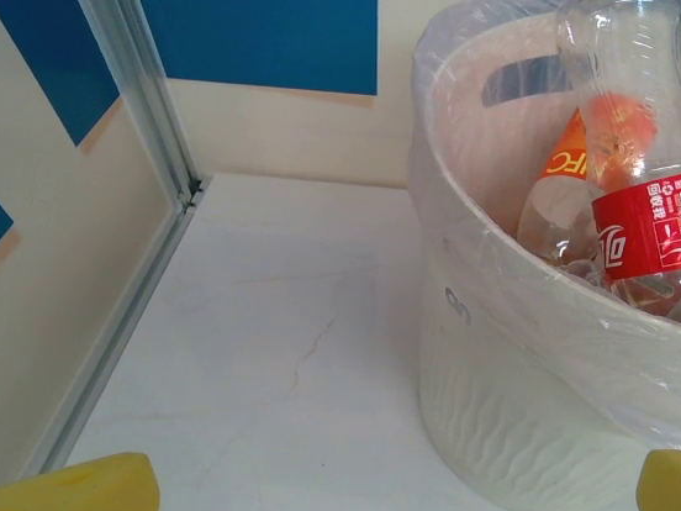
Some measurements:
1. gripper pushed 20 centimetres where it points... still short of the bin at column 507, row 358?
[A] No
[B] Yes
A
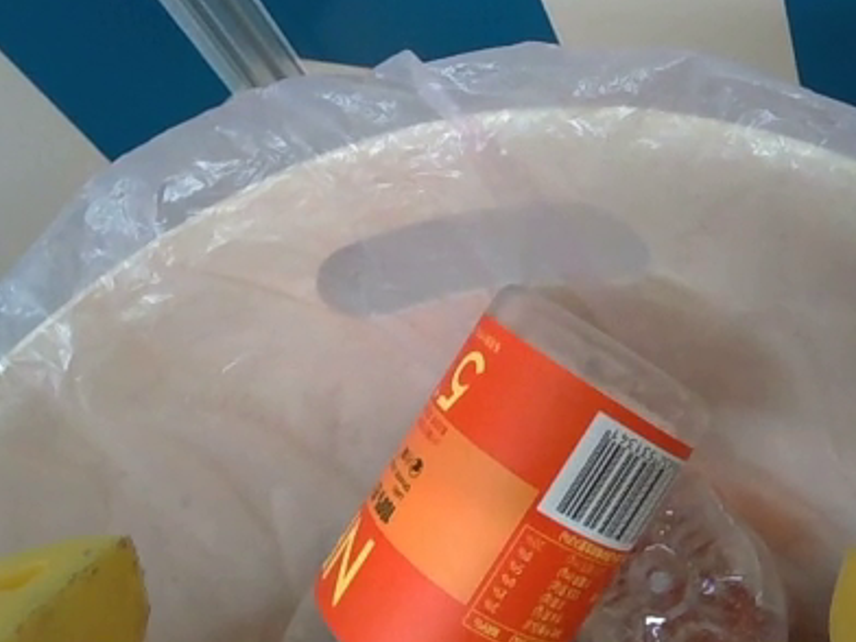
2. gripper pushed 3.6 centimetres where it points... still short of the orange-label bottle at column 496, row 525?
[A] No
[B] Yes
B
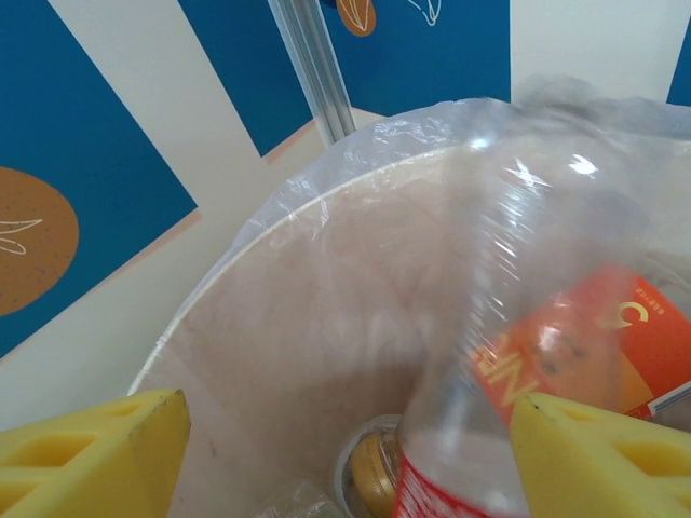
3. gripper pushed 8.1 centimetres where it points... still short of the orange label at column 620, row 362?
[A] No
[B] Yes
A
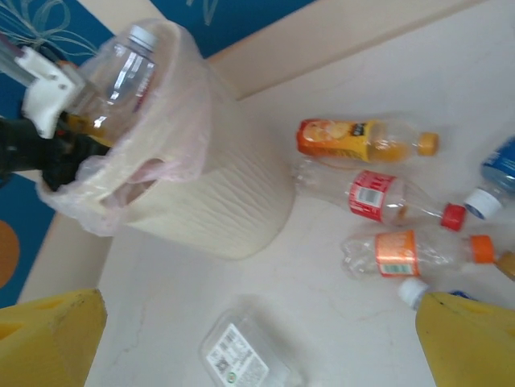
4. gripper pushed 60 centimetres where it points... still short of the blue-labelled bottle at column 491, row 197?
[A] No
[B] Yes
A
